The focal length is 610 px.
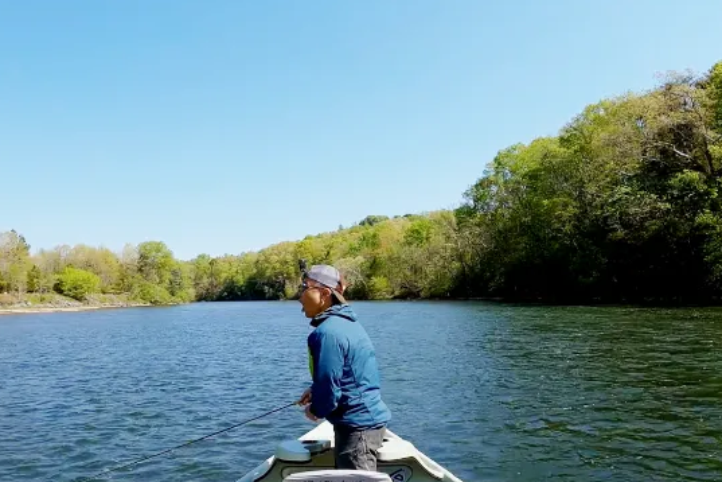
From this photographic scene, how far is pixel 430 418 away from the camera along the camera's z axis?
13232mm

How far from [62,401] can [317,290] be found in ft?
46.6

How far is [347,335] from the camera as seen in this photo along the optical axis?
4.56 meters

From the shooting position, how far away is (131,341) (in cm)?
3629

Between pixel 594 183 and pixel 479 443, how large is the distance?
1889 inches

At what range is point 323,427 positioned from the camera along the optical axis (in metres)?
7.63

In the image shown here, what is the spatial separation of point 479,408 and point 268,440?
5.08m

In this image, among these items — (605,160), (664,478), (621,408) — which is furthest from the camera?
(605,160)

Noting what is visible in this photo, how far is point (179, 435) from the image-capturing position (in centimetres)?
1214

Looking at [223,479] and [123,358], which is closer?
[223,479]

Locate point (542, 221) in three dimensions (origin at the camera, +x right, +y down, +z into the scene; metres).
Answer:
(18.45, -1.84, 63.49)

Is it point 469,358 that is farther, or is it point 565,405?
point 469,358

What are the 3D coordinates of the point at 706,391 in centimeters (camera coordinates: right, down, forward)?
(777, 341, 1391)

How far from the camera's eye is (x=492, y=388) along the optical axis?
53.1 feet

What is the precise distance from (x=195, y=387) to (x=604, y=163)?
43.9 meters

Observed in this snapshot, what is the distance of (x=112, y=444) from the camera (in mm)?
11408

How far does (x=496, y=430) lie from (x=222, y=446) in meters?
5.36

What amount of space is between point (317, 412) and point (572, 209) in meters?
54.9

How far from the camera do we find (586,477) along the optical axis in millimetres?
8851

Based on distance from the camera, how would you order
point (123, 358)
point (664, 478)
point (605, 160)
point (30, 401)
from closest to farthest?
1. point (664, 478)
2. point (30, 401)
3. point (123, 358)
4. point (605, 160)

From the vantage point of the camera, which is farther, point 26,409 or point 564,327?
point 564,327

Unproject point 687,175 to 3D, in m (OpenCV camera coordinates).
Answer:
(21.14, -4.11, 41.08)

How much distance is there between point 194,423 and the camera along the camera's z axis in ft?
43.5
